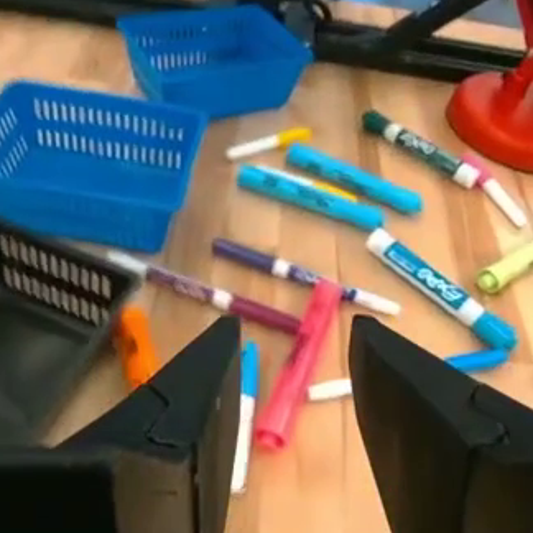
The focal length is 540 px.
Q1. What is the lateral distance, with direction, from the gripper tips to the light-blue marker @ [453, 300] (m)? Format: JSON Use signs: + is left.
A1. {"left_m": -0.127}

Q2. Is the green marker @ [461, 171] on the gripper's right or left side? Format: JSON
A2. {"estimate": "right"}

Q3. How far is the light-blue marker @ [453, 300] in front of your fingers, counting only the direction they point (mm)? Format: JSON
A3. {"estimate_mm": 232}

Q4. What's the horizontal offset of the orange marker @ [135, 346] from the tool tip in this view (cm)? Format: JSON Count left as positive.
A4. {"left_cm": 7.7}

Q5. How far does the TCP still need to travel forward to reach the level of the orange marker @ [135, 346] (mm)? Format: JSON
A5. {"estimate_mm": 174}

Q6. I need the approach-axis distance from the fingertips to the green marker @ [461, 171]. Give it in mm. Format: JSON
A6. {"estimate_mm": 369}

